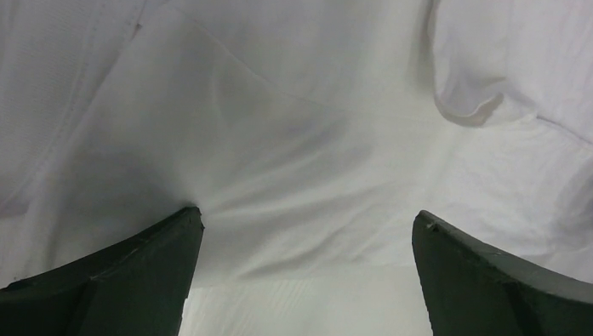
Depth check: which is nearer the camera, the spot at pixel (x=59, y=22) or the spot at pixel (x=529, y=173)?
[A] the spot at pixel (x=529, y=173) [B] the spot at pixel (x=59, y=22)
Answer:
[B] the spot at pixel (x=59, y=22)
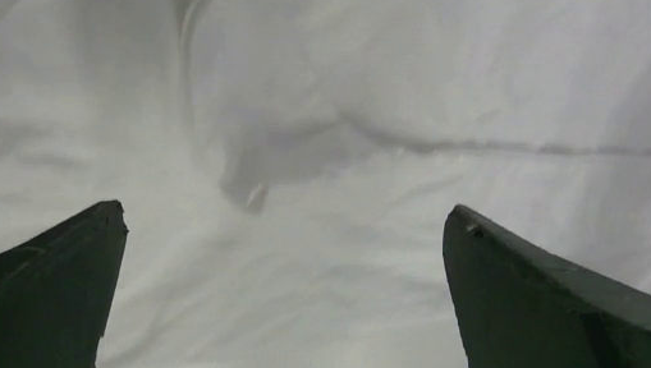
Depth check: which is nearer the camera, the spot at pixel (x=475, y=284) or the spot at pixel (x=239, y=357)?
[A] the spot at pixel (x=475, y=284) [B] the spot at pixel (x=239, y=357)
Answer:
[A] the spot at pixel (x=475, y=284)
